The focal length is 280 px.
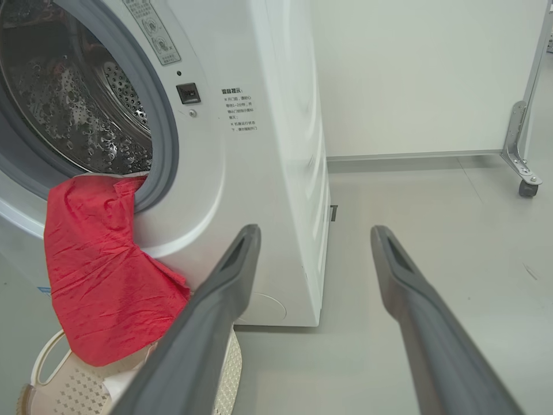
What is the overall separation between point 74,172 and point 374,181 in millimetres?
804

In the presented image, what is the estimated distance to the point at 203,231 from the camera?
0.396m

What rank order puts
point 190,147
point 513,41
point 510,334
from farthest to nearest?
1. point 513,41
2. point 510,334
3. point 190,147

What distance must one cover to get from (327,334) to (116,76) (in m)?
0.711

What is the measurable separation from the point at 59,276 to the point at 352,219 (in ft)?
2.130

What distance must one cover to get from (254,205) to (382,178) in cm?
71.6

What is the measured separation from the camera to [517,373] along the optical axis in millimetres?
376

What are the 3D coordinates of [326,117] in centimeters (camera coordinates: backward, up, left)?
(-89.0, 28.1, -15.5)

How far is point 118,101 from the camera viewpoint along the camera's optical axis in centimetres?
69.4

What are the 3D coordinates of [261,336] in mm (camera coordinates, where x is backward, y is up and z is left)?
(-539, -252, 32)

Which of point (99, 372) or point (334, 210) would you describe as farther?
point (334, 210)

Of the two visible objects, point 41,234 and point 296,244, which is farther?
point 41,234

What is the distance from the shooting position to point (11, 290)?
0.816 metres

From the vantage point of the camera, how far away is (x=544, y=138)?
3.180 ft

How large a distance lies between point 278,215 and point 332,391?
0.306m

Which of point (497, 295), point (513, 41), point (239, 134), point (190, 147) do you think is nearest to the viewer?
point (239, 134)

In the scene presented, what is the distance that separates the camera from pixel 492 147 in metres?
0.819

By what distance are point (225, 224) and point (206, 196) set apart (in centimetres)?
4.4

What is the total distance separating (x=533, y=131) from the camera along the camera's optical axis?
1024 millimetres

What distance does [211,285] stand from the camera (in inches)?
3.18

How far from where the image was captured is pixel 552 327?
0.421 m

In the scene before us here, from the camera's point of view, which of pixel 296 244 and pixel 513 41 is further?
pixel 513 41

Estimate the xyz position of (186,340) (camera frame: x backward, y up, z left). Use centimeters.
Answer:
(-6.4, -3.0, 2.1)
